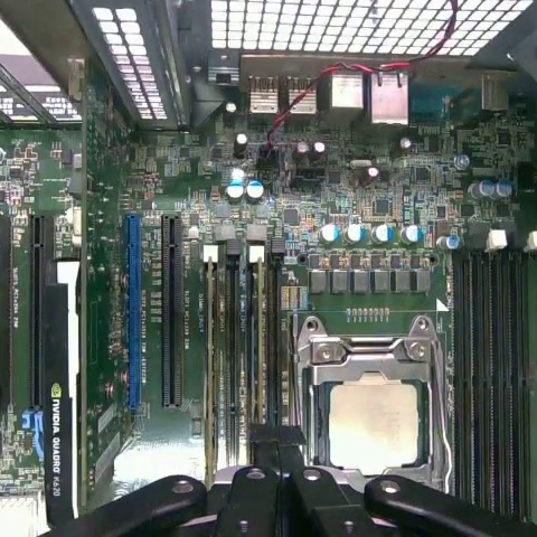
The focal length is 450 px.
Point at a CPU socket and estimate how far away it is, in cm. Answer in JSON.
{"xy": [374, 420], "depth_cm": 21.1}
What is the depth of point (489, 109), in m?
0.20
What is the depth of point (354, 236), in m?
0.21
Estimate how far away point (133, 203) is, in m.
0.21
